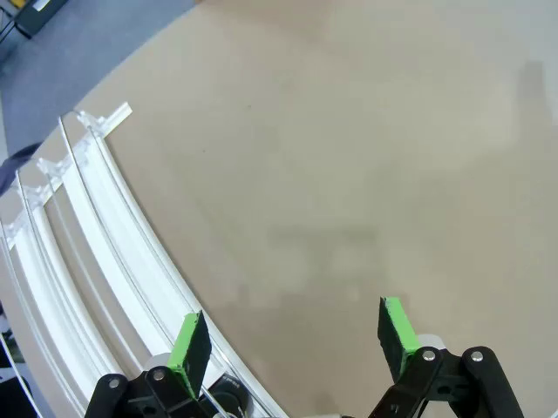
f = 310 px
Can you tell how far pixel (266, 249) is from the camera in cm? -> 24.9
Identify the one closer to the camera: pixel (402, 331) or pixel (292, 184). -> pixel (402, 331)
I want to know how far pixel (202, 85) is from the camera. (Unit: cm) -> 27.5
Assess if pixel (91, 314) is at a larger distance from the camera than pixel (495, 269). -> yes
